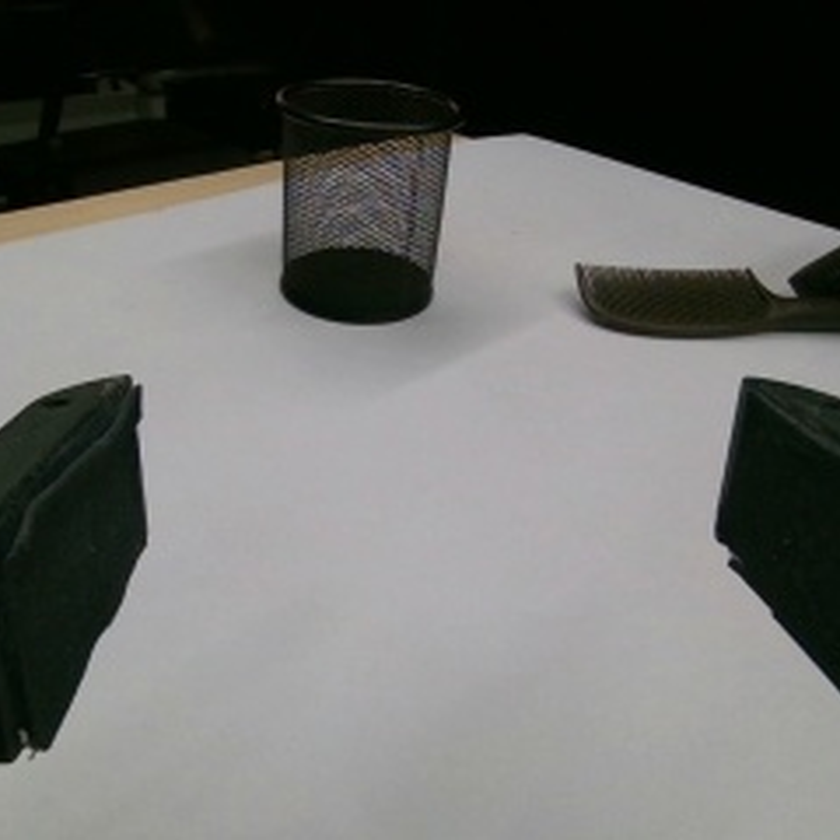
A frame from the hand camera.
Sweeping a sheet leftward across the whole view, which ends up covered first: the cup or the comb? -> the comb
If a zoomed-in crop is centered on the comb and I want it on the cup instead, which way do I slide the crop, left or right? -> left
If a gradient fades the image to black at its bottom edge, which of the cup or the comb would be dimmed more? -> the comb
